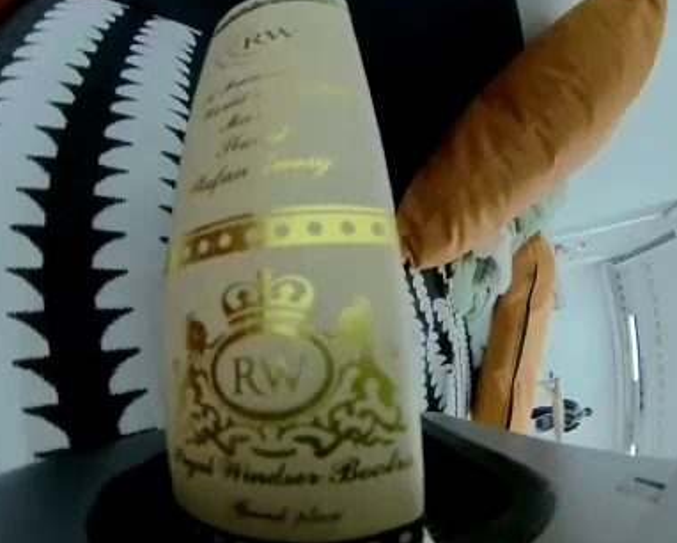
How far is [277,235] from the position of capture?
54 mm

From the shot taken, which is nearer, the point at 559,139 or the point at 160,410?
the point at 160,410

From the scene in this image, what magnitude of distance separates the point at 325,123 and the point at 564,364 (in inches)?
220.32

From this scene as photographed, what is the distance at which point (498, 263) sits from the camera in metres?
0.49

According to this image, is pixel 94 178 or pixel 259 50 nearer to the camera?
pixel 259 50

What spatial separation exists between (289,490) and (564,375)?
5678 millimetres

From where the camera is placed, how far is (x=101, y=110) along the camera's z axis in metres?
0.10

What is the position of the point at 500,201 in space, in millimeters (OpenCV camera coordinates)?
(188, -82, 281)

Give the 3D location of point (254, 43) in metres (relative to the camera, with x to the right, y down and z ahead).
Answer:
(-0.027, -0.075, 0.071)

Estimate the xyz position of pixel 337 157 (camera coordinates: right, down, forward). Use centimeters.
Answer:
(0.0, -2.8, 6.2)

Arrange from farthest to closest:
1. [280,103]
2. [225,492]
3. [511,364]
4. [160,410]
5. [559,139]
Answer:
[511,364], [559,139], [160,410], [280,103], [225,492]

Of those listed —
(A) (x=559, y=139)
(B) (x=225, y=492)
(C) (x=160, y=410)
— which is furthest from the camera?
(A) (x=559, y=139)

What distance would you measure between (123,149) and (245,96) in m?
0.10

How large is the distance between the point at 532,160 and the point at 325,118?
29.9 cm

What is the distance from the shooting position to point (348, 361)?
49 mm

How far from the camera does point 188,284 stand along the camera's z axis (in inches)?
2.16

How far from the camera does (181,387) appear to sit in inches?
1.98

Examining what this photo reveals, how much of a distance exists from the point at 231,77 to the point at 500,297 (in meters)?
0.62

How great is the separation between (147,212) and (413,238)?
0.28m

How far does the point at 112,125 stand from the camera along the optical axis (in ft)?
0.34

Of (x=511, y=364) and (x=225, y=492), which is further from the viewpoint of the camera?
(x=511, y=364)

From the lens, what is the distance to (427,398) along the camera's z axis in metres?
0.31

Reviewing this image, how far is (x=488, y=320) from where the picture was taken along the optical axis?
1.825 ft
